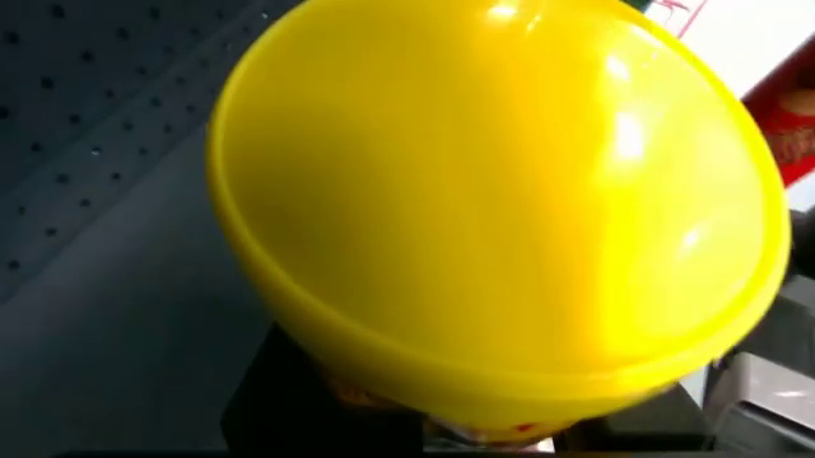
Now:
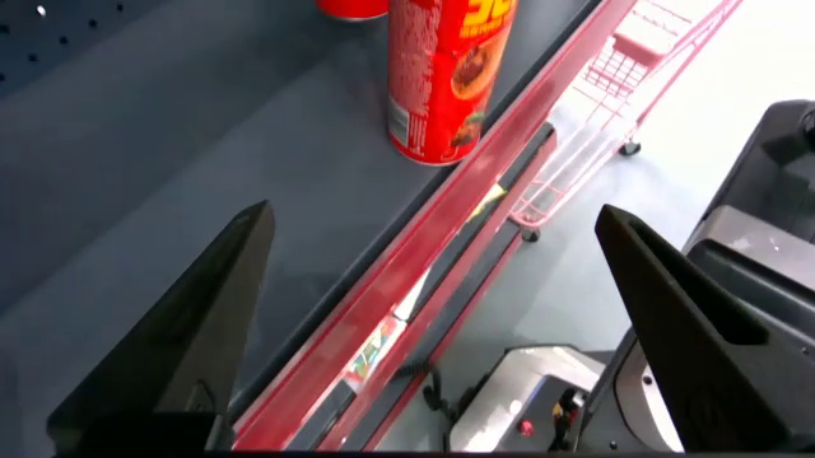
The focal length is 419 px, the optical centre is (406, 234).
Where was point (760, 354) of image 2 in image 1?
on the gripper
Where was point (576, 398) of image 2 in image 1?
out of view
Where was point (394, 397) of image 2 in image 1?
out of view
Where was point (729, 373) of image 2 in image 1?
on the gripper
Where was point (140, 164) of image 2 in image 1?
out of view
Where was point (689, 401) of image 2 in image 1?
on the gripper
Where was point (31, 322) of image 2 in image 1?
out of view
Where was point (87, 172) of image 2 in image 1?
out of view
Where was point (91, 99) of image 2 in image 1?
out of view
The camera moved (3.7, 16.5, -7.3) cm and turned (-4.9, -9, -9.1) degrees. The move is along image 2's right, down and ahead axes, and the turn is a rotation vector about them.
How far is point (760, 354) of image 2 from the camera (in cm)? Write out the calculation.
Same point in image 1: it moves with the camera, so can't triangulate
Estimated depth ≈ 7.6 cm
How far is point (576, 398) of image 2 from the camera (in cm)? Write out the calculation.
Same point in image 1: out of view, so can't triangulate
Estimated depth ≈ 92.0 cm
